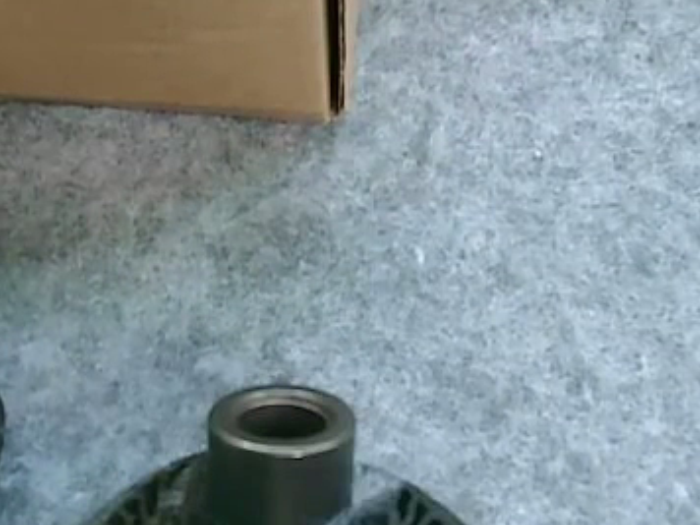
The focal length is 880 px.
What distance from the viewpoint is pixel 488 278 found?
16.8cm

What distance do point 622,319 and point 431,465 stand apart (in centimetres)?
4.6

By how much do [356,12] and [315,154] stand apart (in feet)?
0.098

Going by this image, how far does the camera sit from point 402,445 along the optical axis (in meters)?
0.155

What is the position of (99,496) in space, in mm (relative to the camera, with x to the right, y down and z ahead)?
(-43, 40, 152)

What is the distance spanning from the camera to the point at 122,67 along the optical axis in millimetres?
172

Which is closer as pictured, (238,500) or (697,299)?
(238,500)

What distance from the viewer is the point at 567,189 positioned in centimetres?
17.6

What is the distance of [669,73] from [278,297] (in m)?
0.095

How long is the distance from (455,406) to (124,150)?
84 mm

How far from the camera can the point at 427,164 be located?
179mm

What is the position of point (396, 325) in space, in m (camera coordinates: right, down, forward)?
(0.009, 0.012, 0.164)

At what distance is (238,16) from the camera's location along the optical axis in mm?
155

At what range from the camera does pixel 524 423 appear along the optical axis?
0.155 m

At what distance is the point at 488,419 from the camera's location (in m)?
0.156

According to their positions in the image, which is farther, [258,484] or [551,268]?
[551,268]

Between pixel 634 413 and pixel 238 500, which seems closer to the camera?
pixel 238 500

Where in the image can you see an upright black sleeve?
[282,441]
